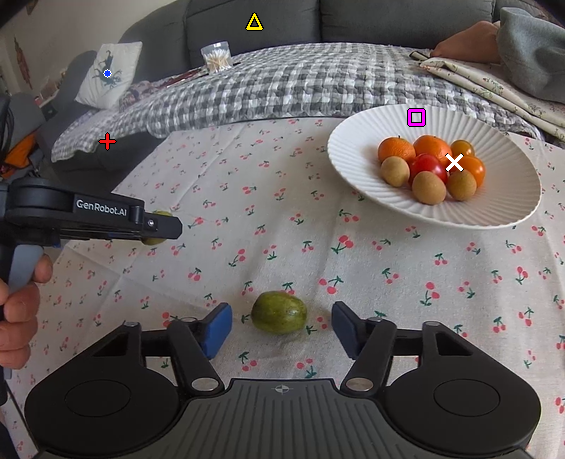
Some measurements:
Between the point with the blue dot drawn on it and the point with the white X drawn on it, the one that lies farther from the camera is the point with the blue dot drawn on it.
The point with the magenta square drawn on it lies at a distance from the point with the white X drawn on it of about 0.097 meters.
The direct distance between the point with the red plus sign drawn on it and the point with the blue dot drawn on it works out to 0.699 meters.
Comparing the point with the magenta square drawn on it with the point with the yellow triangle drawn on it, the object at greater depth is the point with the yellow triangle drawn on it.
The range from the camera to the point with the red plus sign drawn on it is 0.598 meters.
